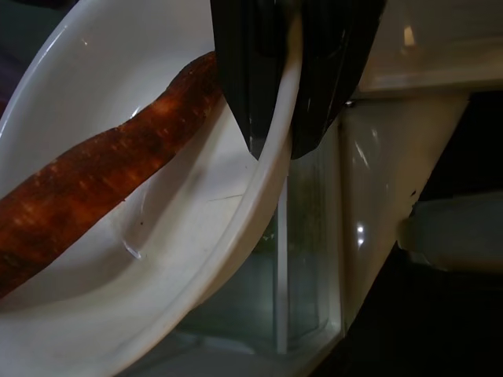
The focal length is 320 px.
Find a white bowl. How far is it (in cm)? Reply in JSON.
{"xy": [184, 208], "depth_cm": 14.4}
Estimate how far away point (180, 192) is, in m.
0.147
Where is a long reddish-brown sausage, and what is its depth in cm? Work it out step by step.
Position in the image: (48, 212)
Edge pixels: (81, 143), (125, 197)
Apparent size = sqrt((125 - 81)^2 + (197 - 143)^2) = 70 px
True size ≈ 2.8 cm
Depth = focal length * true size / apparent size = 320 * 2.8 / 70 = 12.8 cm
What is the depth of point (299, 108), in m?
0.073
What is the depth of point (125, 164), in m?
0.125
